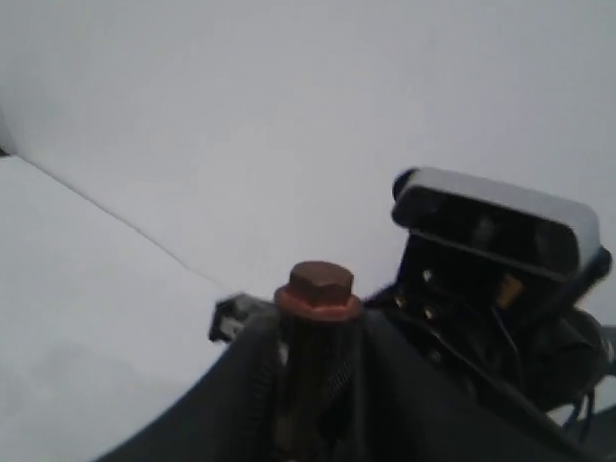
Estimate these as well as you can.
Roughly how far is point x=505, y=138 from point x=497, y=11 in the actual scene, in inches?
Around 5.6 inches.
Of point x=497, y=11 and point x=350, y=182, which one is farther from the camera?
The farther one is point x=350, y=182.
Please estimate how far point x=361, y=146 lies from point x=67, y=235. Use inches.
16.2 inches or so.
distance camera point x=505, y=138
Use inches.
Somewhere near 23.0 inches.
What's the camera's distance to point x=361, y=146, in inches?
Maybe 24.9 inches.
